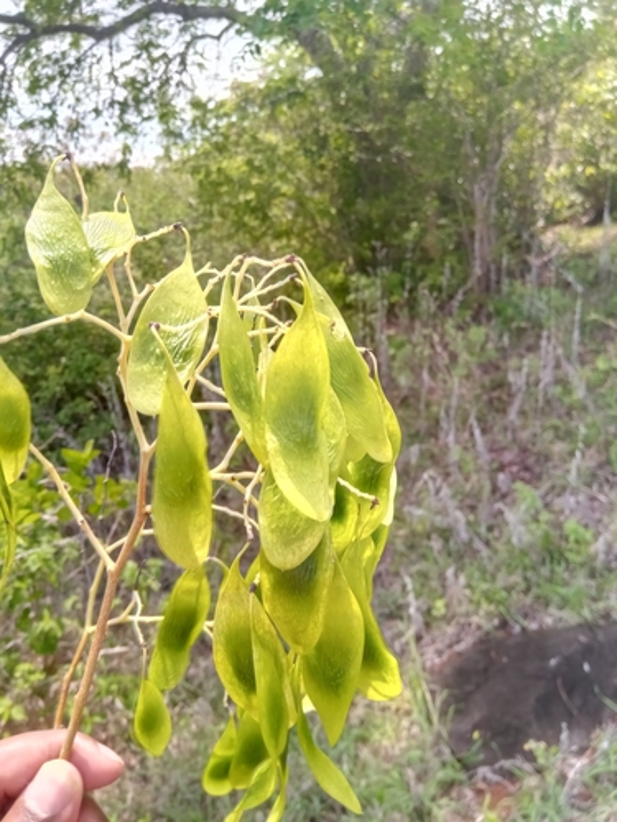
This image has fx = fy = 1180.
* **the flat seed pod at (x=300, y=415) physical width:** 16mm
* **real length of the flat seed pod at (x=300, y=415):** 62mm
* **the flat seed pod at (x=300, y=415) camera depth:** 329mm
